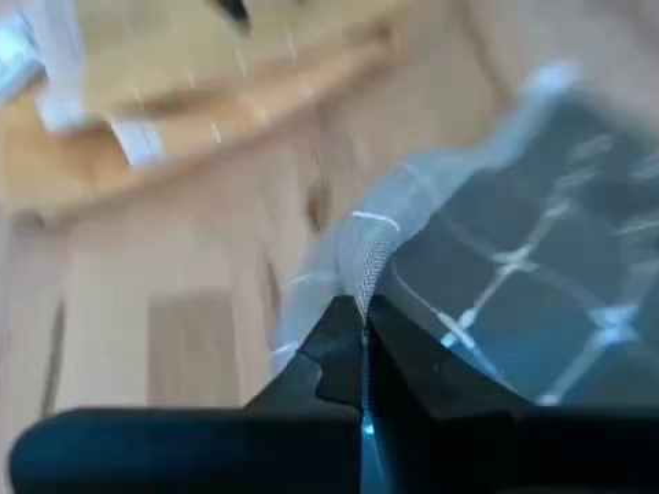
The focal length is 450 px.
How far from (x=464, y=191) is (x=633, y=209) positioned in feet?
0.287

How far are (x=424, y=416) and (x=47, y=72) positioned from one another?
0.306 meters

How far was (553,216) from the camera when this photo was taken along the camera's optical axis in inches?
9.28

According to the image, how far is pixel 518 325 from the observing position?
209mm

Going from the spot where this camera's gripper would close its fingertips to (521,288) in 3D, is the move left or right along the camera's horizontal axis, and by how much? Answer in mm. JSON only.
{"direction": "right", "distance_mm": 86}

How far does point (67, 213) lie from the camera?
250 millimetres

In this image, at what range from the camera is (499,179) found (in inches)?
9.74

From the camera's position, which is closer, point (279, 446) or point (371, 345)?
point (279, 446)

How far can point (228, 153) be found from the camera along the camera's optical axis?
26.8 cm

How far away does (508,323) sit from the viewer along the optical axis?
0.688ft

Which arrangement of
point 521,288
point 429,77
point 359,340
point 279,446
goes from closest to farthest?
point 279,446
point 359,340
point 521,288
point 429,77

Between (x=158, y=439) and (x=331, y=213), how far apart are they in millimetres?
215

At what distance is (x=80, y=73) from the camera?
0.254 metres

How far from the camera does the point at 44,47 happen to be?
0.275 m

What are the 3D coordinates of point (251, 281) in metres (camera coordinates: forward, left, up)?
(0.227, 0.040, -0.018)

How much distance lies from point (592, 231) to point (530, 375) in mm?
86

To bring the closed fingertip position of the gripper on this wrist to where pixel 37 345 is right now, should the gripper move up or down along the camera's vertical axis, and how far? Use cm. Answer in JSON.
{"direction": "down", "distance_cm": 3.1}

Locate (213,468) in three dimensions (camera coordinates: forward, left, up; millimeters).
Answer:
(34, 9, -17)

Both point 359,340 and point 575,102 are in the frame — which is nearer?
point 359,340

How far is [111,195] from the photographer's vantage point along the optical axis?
0.254 m

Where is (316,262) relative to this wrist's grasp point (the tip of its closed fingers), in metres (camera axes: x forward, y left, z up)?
(0.121, 0.014, 0.010)

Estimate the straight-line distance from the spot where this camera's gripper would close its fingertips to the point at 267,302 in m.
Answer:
0.119

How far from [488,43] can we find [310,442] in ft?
1.072

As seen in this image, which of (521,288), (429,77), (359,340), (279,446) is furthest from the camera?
(429,77)

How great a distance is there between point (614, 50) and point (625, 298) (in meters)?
0.179

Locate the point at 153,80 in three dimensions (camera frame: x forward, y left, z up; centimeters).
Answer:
(24.5, 9.9, 9.4)
